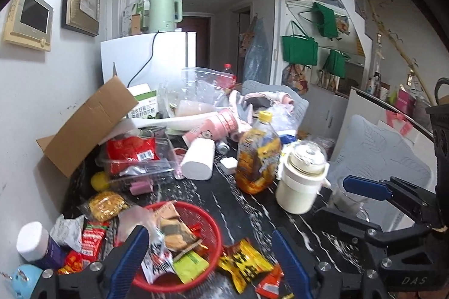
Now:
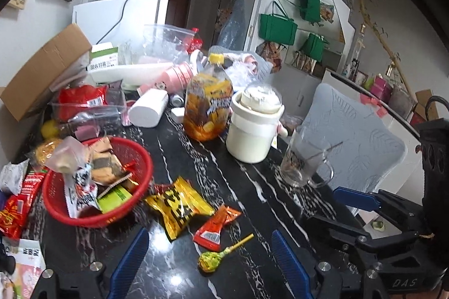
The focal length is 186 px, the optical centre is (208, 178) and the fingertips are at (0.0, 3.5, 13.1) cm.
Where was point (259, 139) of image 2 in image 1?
[307, 195]
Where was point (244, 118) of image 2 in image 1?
[295, 180]
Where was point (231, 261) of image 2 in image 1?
out of view
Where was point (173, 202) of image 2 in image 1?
[241, 264]
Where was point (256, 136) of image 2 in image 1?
[304, 193]
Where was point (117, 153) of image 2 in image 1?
[184, 219]
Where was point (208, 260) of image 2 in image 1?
out of view
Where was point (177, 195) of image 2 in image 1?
[243, 258]
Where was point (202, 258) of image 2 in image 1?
out of view
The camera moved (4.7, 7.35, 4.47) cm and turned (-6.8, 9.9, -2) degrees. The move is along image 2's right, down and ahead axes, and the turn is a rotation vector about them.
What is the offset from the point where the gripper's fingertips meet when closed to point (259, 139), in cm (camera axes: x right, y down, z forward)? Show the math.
Same point in image 1: (307, 195)
Lens distortion: too large to triangulate
Estimated depth ≈ 34.0 cm
Right of the camera ≈ 9.9 cm
Down from the camera ≈ -7.6 cm
From the fingertips = (right, down, depth) − fingertips = (9.9, -7.6, 34.0) − (0.0, 3.5, 13.1) = (9.9, -11.1, 20.9) cm
Would closing now pinch that exact spot? no
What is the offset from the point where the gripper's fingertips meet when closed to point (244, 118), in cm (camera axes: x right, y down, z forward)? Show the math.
Same point in image 1: (295, 180)
Lens distortion: too large to triangulate
Estimated depth ≈ 31.8 cm
Right of the camera ≈ 6.5 cm
Down from the camera ≈ -10.8 cm
From the fingertips = (right, down, depth) − fingertips = (6.5, -10.8, 31.8) − (0.0, 3.5, 13.1) = (6.5, -14.3, 18.7) cm
Would closing now pinch that exact spot? no
